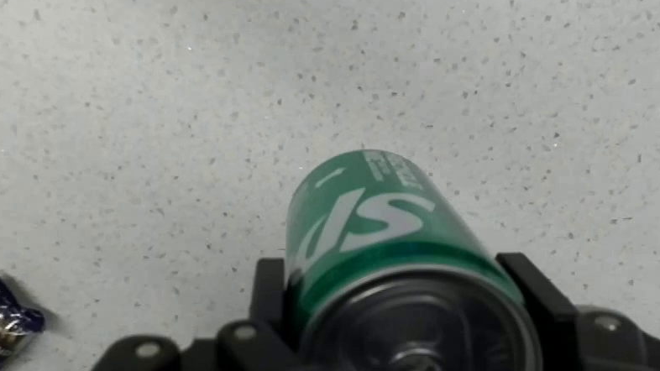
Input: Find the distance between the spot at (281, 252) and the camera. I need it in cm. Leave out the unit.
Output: 29.8
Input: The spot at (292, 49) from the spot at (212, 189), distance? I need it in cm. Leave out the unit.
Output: 7.5
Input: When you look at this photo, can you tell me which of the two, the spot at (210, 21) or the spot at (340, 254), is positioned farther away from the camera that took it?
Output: spot at (210, 21)
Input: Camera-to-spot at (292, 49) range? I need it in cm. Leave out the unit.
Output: 27.7
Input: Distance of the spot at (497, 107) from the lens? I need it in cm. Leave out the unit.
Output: 28.4
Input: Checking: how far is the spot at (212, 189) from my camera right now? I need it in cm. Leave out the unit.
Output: 29.1
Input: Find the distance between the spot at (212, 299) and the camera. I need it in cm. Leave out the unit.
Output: 30.4
